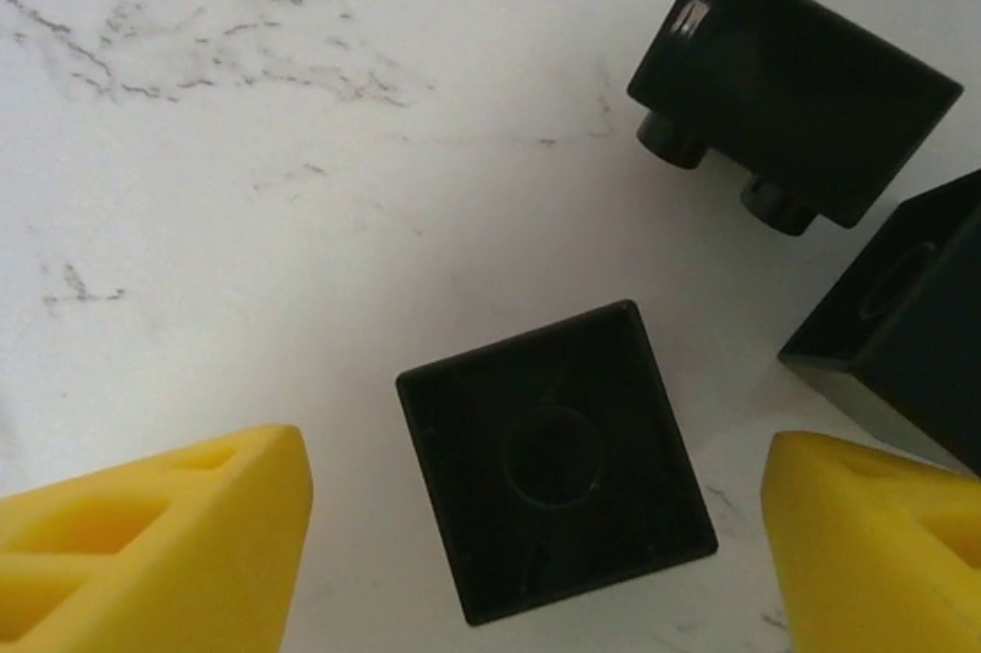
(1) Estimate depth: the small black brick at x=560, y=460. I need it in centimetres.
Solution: 8.4 centimetres.
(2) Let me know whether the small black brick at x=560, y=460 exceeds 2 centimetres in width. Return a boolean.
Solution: True
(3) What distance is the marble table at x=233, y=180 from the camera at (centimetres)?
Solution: 11.7 centimetres.
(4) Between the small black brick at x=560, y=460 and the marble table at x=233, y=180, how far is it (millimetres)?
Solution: 74 millimetres.
